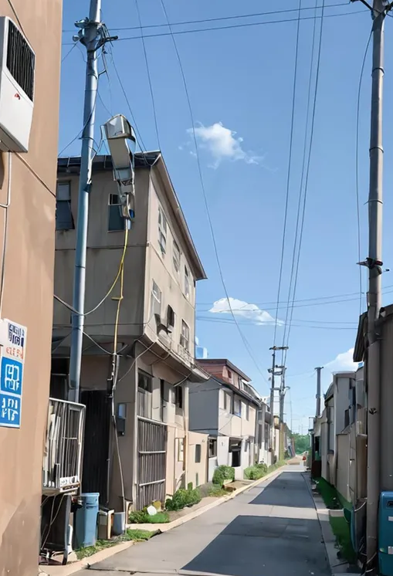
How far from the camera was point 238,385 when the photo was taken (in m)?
56.9

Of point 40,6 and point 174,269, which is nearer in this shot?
point 40,6

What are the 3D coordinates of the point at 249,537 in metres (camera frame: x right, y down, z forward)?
(1.03, 4.87, 14.94)

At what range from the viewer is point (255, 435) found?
62.8m

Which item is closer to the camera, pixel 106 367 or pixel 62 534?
pixel 62 534

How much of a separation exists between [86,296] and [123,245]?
1.46m

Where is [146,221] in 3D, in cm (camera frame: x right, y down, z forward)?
(-118, -155, 1747)

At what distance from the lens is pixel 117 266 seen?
17193mm

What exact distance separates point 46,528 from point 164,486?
390 inches

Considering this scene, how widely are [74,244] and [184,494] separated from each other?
780cm

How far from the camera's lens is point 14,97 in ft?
22.2

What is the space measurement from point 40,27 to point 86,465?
1035cm

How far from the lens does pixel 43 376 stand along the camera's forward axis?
857cm

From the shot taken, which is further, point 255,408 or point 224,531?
point 255,408

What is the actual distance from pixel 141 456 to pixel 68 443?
23.6ft

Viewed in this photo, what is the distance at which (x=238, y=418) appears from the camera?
5036 centimetres

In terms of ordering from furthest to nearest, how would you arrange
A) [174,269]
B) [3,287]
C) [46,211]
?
[174,269], [46,211], [3,287]

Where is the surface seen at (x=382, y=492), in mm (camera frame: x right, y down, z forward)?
(2506, 2742, 10200)

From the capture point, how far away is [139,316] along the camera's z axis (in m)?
16.7

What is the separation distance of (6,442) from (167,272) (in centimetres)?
1343

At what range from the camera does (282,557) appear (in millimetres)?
12228

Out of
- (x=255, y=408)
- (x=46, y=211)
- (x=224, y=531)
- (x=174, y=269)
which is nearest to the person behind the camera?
(x=46, y=211)

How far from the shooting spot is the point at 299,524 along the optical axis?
58.7 feet
